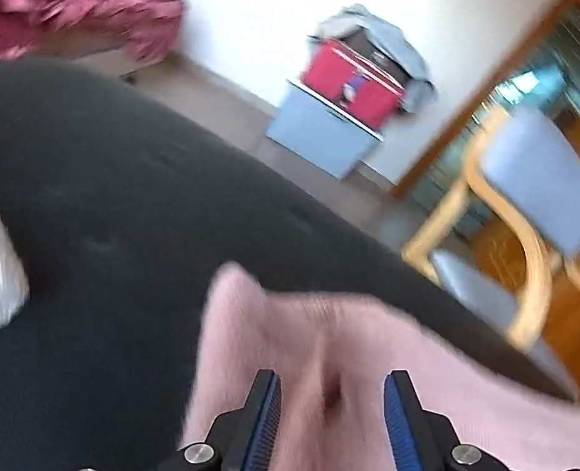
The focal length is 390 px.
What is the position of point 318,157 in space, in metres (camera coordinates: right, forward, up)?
(0.156, 2.137, 0.442)

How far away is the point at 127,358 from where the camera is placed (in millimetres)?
158

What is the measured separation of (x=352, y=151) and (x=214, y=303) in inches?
78.34

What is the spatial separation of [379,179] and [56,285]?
8.327 ft

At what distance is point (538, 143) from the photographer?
714 mm

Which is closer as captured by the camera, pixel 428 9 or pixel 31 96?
pixel 31 96

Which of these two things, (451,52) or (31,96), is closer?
(31,96)

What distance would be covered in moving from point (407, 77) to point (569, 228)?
1245 mm

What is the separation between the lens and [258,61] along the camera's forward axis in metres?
2.219

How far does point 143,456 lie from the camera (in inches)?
4.99

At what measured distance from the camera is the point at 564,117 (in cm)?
241.9

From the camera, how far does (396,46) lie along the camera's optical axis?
1.730 m

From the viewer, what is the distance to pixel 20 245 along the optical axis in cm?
16.5

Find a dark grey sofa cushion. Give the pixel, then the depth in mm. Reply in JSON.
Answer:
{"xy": [100, 217], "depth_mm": 212}

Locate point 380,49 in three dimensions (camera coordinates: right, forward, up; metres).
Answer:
(0.421, 1.729, 0.936)

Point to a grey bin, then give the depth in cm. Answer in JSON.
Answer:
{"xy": [324, 130], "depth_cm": 202.9}

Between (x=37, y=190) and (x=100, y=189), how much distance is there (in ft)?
0.146

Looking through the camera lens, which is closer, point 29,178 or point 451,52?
point 29,178

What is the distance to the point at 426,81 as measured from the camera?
1.784 meters
